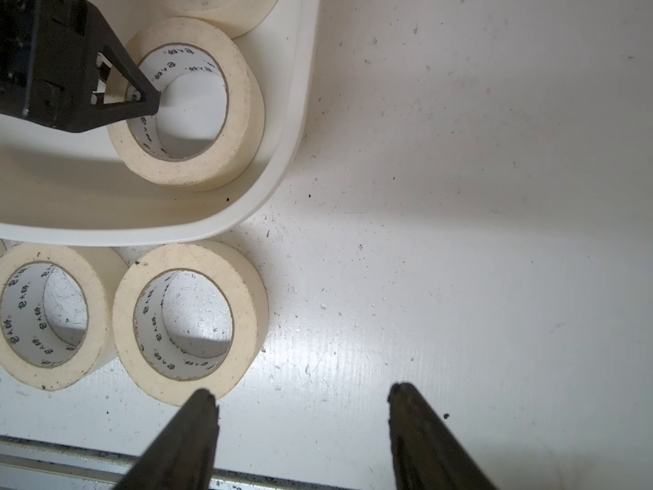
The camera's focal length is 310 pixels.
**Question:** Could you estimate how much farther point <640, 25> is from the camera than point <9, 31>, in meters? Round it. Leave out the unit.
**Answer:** 0.11

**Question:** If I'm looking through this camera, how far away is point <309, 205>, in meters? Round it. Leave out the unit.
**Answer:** 0.25

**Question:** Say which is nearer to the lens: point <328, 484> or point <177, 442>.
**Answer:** point <177, 442>

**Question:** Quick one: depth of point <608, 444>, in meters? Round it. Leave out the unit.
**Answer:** 0.26

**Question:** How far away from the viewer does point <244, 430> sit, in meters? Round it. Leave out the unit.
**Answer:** 0.26

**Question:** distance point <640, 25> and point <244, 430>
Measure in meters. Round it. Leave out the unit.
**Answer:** 0.43

